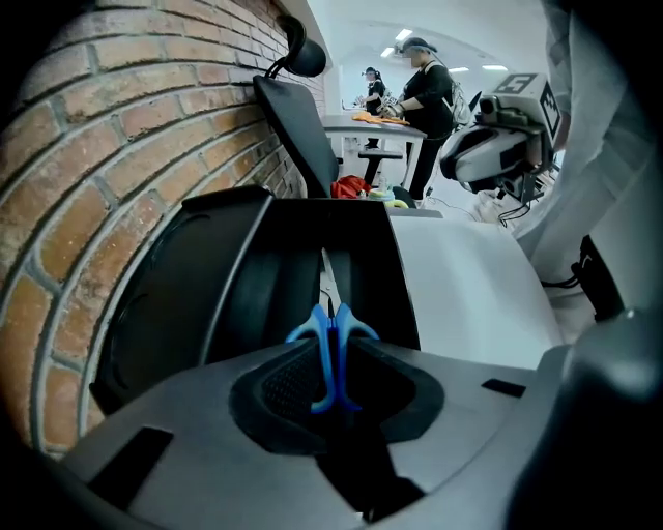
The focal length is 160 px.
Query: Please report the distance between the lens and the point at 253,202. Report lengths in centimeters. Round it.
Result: Around 15 centimeters.
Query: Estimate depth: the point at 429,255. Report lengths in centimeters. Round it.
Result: Around 19 centimeters.
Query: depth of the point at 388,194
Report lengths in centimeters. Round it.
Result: Around 56 centimeters.
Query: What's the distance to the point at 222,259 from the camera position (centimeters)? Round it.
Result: Around 11 centimeters.
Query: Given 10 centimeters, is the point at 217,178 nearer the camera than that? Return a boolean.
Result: False
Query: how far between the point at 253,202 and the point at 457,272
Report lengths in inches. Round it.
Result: Around 10 inches.
